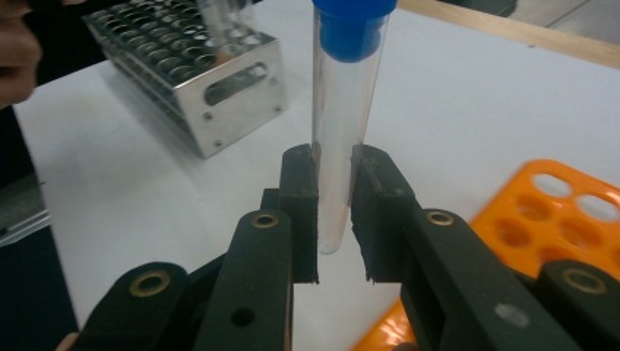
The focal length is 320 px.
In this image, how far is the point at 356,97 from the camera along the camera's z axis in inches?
2.63

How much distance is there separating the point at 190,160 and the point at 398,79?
230mm

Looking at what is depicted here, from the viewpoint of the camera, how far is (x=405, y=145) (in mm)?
275

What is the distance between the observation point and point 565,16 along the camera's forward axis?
187.1 cm

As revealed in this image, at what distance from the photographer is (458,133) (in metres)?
0.279

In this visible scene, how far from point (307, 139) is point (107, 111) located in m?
0.239

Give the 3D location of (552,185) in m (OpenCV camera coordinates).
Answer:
(0.142, 0.006, 0.185)

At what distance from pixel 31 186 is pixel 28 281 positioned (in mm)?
1185

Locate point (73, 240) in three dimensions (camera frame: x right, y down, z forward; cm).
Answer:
(-18.1, 5.0, 24.2)

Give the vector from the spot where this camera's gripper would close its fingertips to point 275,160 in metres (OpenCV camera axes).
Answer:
(-0.039, -0.020, 0.167)

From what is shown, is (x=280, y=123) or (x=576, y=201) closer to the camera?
(x=576, y=201)

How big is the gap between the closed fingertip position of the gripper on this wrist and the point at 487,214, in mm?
101

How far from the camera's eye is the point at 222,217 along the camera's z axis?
243mm

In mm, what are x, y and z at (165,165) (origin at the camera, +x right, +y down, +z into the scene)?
(-130, -9, 288)

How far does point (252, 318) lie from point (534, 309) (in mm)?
44

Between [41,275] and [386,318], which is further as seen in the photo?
[41,275]

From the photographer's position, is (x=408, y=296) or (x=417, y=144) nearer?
(x=408, y=296)

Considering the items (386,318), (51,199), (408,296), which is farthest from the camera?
(51,199)

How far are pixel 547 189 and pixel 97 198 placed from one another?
331mm

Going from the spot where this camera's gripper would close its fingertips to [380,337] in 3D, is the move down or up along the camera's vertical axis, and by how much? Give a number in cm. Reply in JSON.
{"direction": "down", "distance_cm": 6.1}

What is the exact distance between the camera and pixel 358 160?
0.086 m

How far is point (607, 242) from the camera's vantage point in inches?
5.87

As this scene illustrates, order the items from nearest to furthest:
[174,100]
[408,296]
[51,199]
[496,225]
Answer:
[408,296], [496,225], [174,100], [51,199]

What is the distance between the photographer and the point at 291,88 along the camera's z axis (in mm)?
353

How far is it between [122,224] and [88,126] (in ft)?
0.529

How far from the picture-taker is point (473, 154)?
0.261m

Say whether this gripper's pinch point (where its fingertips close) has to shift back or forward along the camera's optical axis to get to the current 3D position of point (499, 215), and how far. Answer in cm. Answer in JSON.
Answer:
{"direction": "forward", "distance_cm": 5.2}
